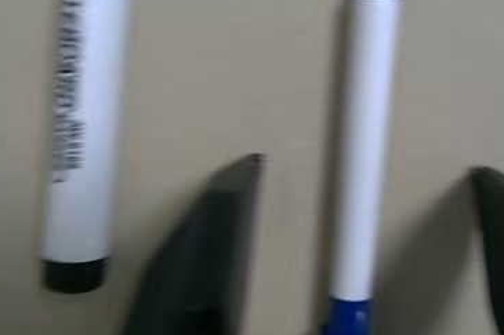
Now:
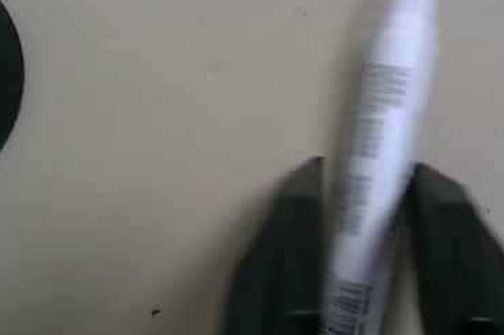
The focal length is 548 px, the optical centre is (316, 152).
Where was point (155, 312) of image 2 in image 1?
out of view
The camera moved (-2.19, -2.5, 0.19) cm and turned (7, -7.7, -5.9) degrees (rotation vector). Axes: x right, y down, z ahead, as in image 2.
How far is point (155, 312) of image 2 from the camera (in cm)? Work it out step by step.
Same point in image 1: out of view, so can't triangulate
Depth by eye ≈ 13.1 cm
